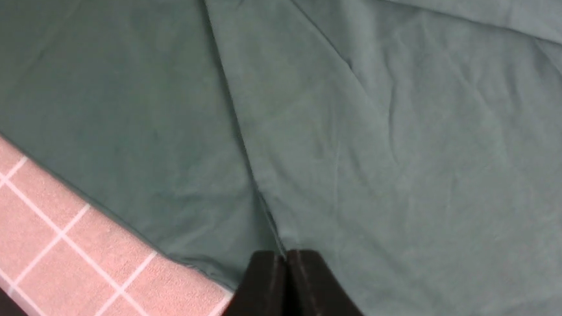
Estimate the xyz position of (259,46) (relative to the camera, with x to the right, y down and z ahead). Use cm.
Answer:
(-1.3, -6.8, 35.4)

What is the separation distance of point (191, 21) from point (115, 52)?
0.05 meters

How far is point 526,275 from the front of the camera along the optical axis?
1.089 feet

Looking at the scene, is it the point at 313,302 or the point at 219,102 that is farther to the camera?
the point at 219,102

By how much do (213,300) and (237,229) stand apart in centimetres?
4.2

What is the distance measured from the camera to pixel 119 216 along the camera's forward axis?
343 mm

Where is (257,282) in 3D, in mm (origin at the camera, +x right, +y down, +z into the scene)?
(-4, 21, 100)

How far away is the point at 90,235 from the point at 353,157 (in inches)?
6.32

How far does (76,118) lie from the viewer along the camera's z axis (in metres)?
0.35

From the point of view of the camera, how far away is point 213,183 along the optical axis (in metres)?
0.34

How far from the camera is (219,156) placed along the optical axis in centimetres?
34.7

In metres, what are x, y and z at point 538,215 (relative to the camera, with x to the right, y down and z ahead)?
(0.144, 0.032, 0.336)

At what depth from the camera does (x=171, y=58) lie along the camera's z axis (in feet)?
1.17

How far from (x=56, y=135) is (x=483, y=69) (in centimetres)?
25.6

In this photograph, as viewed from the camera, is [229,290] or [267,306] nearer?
[267,306]

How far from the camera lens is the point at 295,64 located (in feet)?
1.15

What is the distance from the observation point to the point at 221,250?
338 millimetres

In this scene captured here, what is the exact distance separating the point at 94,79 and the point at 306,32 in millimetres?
132

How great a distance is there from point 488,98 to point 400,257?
0.347 feet

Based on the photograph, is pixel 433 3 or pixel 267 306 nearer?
pixel 267 306

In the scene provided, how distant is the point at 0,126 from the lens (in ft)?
1.16
